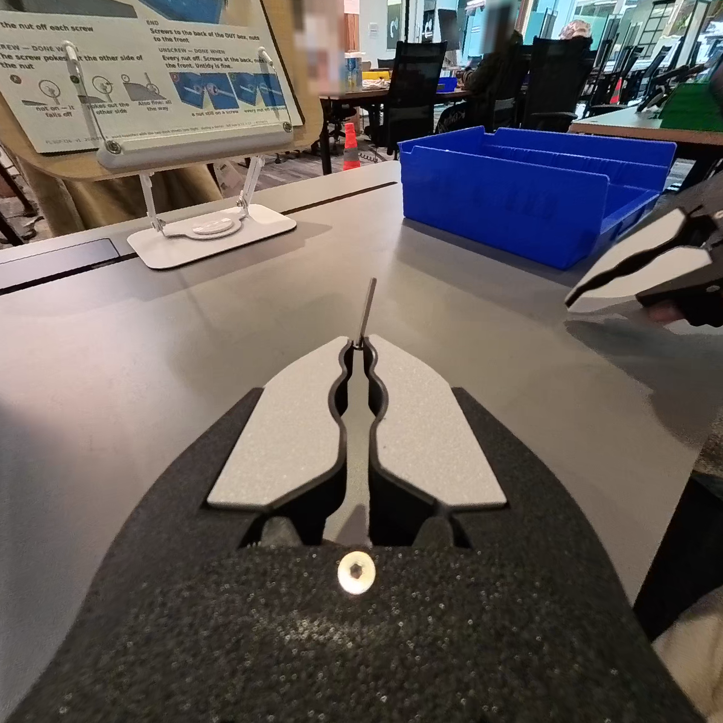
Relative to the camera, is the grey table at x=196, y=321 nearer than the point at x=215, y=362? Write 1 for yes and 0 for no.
0

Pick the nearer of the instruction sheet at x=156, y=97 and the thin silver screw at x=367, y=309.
For the instruction sheet at x=156, y=97 versus the thin silver screw at x=367, y=309, closer to the camera is the thin silver screw.

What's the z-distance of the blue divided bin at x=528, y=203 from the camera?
The distance between the lens and the blue divided bin at x=528, y=203 is 34.7 centimeters.

